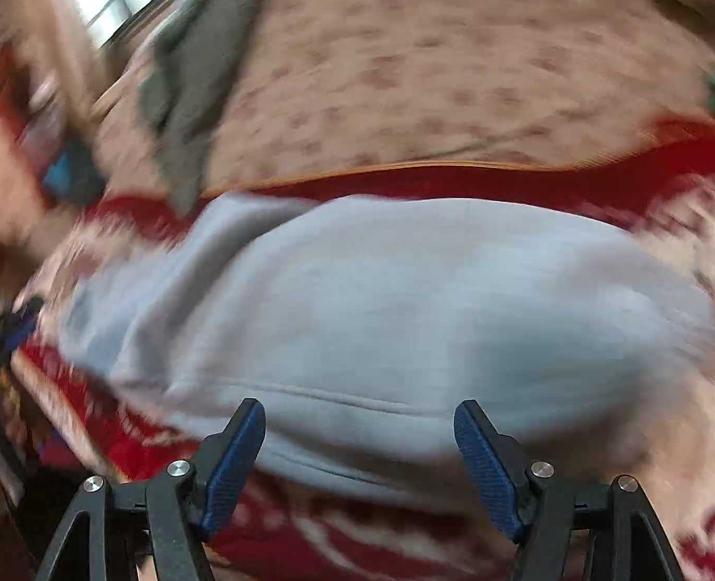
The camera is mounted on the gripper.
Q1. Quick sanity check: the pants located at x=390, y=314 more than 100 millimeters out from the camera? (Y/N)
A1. Y

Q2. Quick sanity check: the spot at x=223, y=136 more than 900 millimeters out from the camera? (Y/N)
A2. N

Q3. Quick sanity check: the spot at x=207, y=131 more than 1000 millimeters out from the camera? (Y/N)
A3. N

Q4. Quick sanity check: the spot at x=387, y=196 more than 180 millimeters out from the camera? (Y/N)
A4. Y

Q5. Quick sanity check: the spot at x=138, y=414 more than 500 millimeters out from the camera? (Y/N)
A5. N

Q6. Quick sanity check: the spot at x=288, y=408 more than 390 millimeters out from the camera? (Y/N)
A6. N

